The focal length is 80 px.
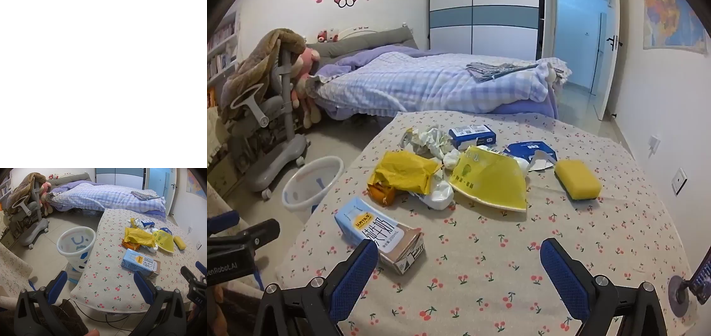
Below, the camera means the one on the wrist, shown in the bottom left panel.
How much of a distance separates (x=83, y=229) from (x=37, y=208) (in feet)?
3.474

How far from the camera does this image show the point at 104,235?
337mm

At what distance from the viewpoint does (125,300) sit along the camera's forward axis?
0.165 metres

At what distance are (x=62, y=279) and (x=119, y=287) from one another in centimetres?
15.5

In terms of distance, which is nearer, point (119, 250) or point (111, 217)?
point (119, 250)

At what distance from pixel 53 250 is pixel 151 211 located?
3.056ft

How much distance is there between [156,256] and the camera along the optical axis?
0.822ft

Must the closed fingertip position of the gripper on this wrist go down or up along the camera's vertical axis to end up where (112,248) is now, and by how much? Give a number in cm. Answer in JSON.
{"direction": "up", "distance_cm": 3.9}

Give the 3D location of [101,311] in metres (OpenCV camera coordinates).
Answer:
(0.004, 0.159, 0.159)

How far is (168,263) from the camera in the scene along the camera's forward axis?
8.83 inches

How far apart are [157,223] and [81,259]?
1.675 ft

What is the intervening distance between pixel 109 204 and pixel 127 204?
6.66 inches

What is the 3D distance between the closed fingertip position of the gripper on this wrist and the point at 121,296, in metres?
0.110

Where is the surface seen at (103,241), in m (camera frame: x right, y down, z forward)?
(0.010, -0.031, 0.314)

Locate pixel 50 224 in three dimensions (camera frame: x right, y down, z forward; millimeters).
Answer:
(-808, -409, 1059)

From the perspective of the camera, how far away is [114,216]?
45.1 cm

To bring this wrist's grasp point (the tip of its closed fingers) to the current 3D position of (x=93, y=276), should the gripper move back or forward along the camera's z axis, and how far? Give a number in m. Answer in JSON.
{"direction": "forward", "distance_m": 0.089}

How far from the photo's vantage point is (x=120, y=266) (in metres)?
0.232

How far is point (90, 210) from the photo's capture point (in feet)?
3.324

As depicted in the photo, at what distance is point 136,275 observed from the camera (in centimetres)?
9.6

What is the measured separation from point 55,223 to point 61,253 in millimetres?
1032

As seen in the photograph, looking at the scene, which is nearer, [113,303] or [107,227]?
[113,303]

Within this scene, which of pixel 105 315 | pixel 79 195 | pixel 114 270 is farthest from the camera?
pixel 79 195

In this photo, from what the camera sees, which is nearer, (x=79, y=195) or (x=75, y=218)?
(x=79, y=195)

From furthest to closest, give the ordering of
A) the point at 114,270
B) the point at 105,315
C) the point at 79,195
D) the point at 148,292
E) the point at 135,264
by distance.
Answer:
the point at 79,195 → the point at 105,315 → the point at 114,270 → the point at 135,264 → the point at 148,292

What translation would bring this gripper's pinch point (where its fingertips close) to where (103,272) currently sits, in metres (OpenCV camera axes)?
(0.008, 0.032, 0.095)

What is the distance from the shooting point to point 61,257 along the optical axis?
644 mm
